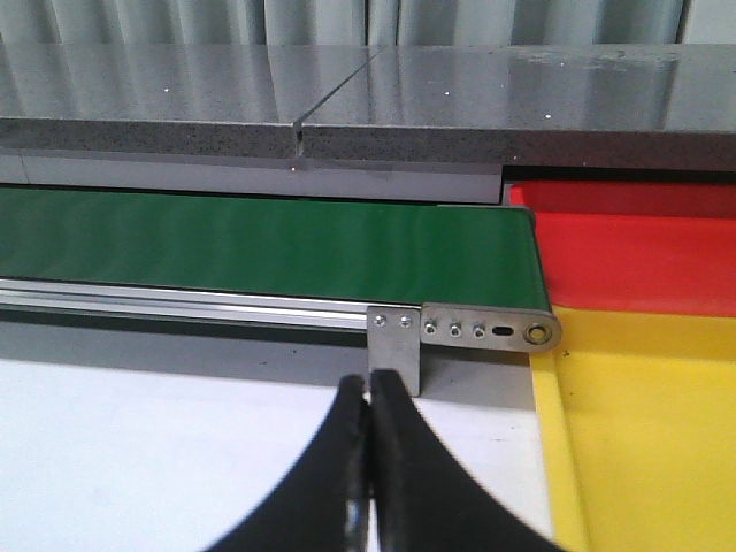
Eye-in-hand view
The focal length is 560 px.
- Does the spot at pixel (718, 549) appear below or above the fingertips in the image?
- In the image, the spot at pixel (718, 549) is below the fingertips.
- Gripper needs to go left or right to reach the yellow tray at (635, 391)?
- Right, no doubt.
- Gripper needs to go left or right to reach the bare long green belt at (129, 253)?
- Left, no doubt.
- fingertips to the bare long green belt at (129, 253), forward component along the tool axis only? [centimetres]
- Around 28.6 centimetres to go.
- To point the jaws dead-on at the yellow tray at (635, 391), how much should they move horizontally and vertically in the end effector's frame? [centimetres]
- The in-plane displacement from the gripper axis to the yellow tray at (635, 391) amounts to 16.8 centimetres right and 13.4 centimetres down.
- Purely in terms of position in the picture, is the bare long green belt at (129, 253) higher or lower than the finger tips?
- In the picture, the bare long green belt at (129, 253) appears higher than the finger tips.
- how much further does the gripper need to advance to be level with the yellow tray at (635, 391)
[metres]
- Roughly 0.216 metres ahead of the tips.
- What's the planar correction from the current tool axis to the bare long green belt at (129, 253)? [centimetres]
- Move the gripper 17.4 centimetres left and 6.6 centimetres down.
